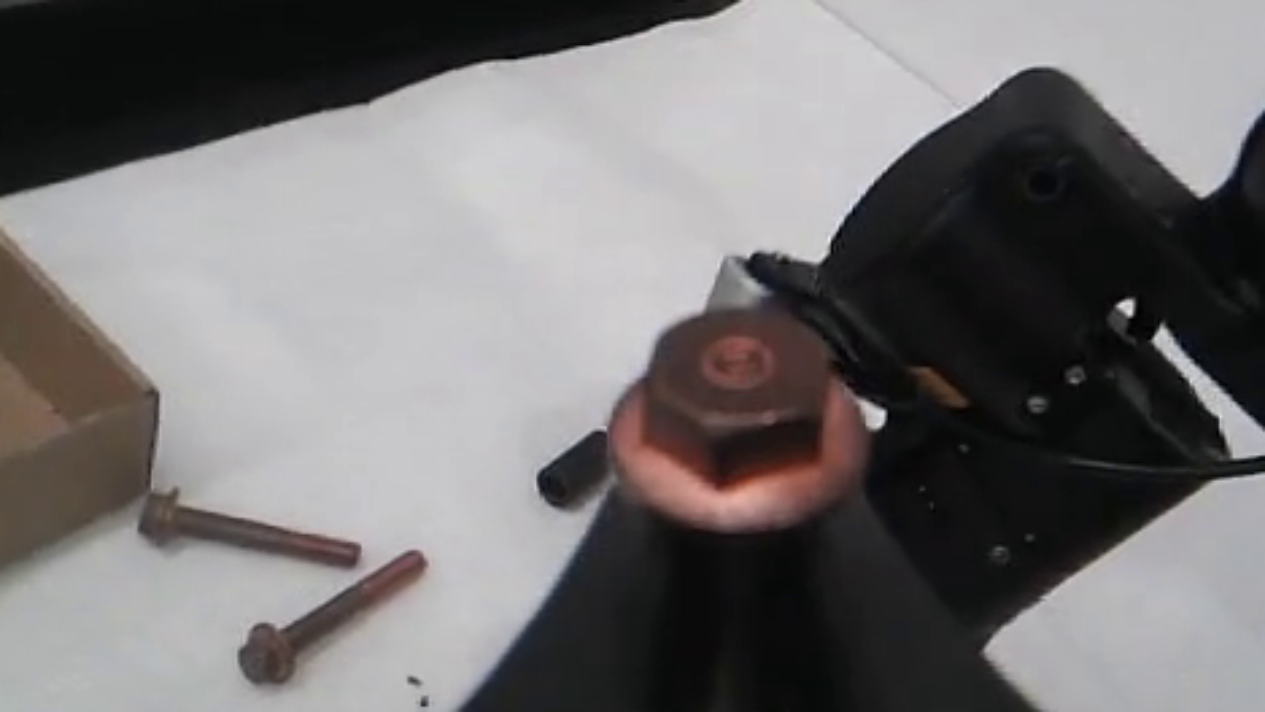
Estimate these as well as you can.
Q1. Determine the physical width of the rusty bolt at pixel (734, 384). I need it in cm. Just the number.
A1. 1.3

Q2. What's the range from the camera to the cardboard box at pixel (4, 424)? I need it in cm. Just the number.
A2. 47.5

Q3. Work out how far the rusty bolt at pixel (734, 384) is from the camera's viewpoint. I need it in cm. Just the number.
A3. 9.5

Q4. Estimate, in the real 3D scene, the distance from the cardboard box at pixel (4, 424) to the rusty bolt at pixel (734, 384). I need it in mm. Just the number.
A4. 461

